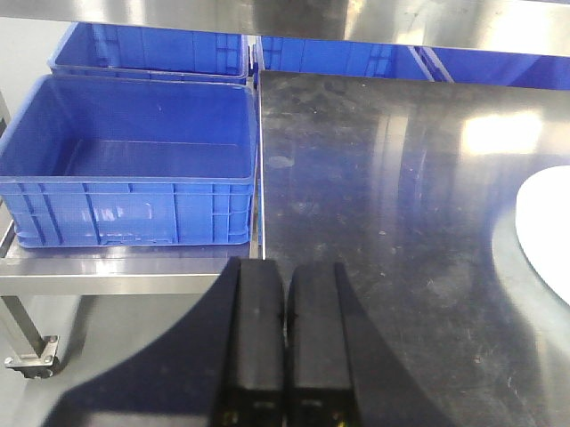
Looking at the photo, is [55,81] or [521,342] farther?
[55,81]

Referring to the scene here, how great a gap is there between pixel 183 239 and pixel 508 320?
596 mm

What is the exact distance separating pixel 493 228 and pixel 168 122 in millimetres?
770

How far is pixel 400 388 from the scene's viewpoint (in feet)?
0.239

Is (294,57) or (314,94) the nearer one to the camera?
(314,94)

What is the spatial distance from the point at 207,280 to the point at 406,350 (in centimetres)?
53.3

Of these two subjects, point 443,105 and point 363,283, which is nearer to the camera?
point 363,283

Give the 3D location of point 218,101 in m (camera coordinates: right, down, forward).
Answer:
(-0.125, -0.198, 0.964)

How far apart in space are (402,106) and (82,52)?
0.912 meters

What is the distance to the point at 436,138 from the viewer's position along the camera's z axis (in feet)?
1.479

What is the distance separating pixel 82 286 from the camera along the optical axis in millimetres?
752

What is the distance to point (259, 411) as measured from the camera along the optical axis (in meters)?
0.080

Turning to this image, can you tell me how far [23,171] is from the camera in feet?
2.536

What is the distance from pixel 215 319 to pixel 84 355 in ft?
3.611

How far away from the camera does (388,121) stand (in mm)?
465

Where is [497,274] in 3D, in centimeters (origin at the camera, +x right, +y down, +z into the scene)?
(16.4, 6.1, 33.0)

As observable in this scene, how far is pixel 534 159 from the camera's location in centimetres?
44.0

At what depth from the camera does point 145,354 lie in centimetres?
7.7

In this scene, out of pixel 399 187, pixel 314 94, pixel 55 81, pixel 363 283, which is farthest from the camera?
pixel 55 81

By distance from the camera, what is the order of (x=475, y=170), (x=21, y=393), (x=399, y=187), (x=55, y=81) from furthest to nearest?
1. (x=21, y=393)
2. (x=55, y=81)
3. (x=475, y=170)
4. (x=399, y=187)

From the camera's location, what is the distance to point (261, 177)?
39.0cm

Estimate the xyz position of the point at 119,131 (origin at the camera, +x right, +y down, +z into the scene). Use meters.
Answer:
(-0.349, -0.137, 0.990)

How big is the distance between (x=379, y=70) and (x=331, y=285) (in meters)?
1.131
